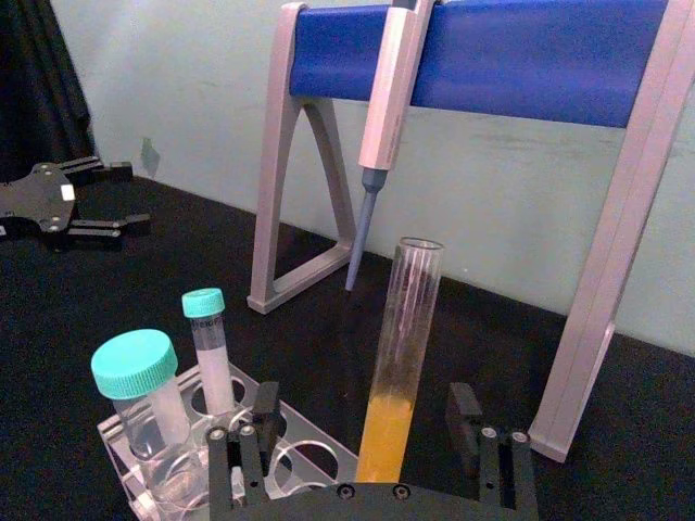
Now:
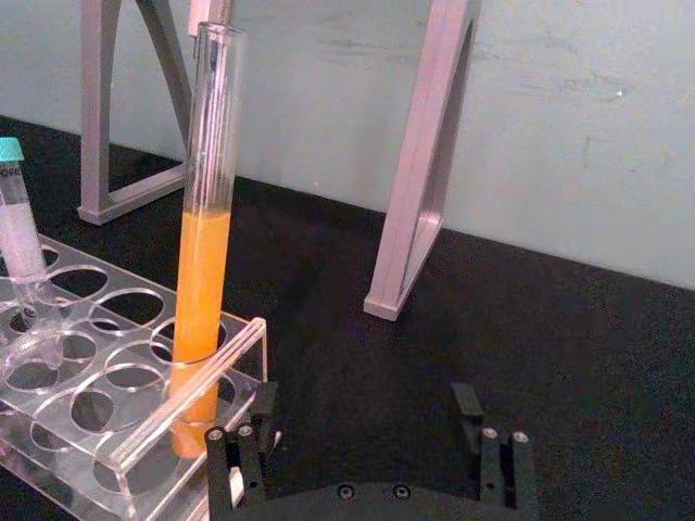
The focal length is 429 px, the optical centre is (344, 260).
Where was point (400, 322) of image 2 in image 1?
[569, 465]
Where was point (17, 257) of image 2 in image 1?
[214, 394]
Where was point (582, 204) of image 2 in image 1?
out of view
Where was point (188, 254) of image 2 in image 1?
[370, 440]
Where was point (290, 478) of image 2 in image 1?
out of view
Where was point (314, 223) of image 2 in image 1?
[465, 318]
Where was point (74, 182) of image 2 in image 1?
[243, 264]
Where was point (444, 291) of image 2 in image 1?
[622, 425]
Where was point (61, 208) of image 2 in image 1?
[233, 294]
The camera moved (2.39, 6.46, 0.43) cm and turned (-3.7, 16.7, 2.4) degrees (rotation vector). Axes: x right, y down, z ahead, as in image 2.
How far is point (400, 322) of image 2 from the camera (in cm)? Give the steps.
Match in image 1: (569, 465)
Lens distortion: small
Corrected for the turn = (569, 465) rotated by (3.7, -16.7, -2.4) degrees = (430, 408)
Disparity in y = 408 - 322 = 86 px
Pixels from centre = 408 - 260 = 148 px
Depth = (focal length * move down - pixels from centre * move ahead) / disparity = (429 * 6.46 - 148 * 0.43) / 86 = (2771.34 - 63.64) / 86 = 2707.7 / 86 = 31.5 cm
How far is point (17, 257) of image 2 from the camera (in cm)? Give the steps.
Match in image 1: (214, 394)
Lens distortion: small
Corrected for the turn = (214, 394) rotated by (3.7, -16.7, -2.4) degrees = (70, 390)
Disparity in y = 390 - 257 = 133 px
Pixels from centre = 390 - 260 = 130 px
Depth = (focal length * move down - pixels from centre * move ahead) / disparity = (429 * 6.46 - 130 * 0.43) / 133 = (2771.34 - 55.9) / 133 = 2715.44 / 133 = 20.4 cm
